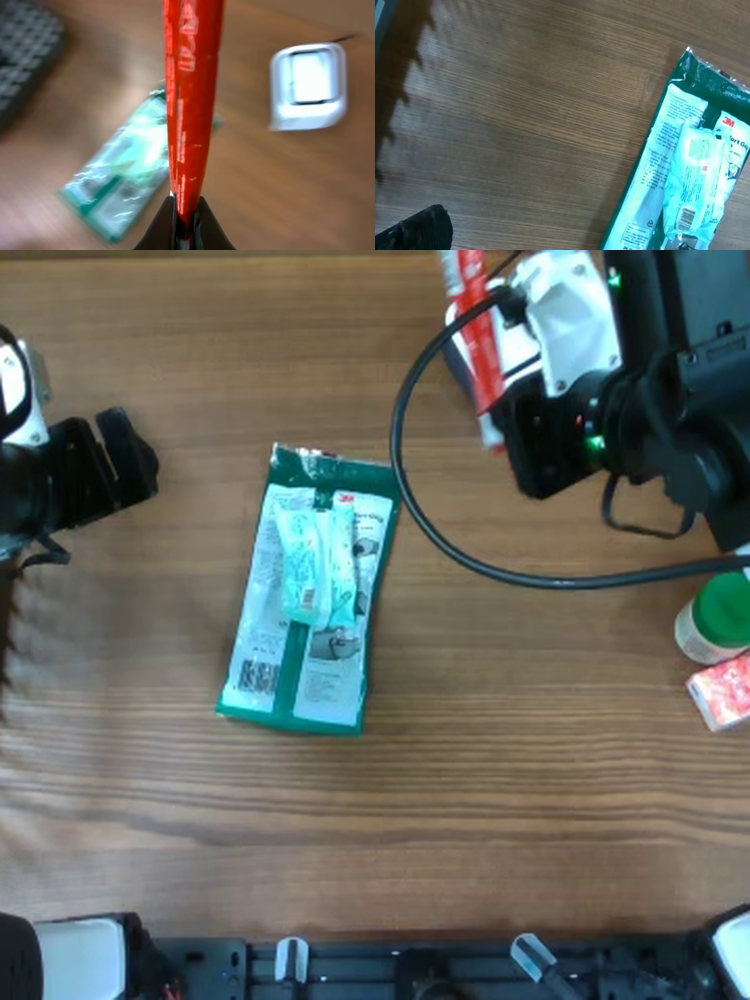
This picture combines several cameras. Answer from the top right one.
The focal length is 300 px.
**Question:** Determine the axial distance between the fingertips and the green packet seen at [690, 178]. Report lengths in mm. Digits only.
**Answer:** 172

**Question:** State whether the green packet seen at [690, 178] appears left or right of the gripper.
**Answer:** right

